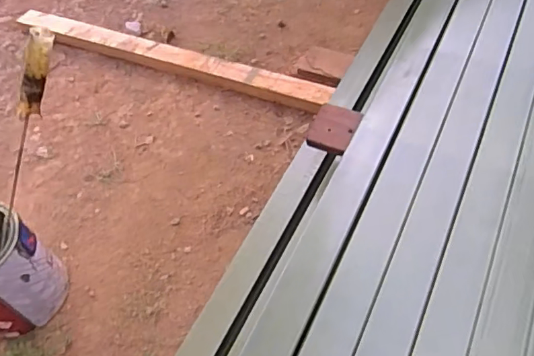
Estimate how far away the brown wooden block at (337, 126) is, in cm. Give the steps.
Edges: (341, 107), (323, 151)
Actual size ≈ 8.2 cm
Apparent size = √((341 − 323)² + (151 − 107)²) = 48 px
Focal length ≈ 500 px
Distance = focal length × actual size ÷ apparent size = 500 × 8.2 ÷ 48 = 85.4 cm
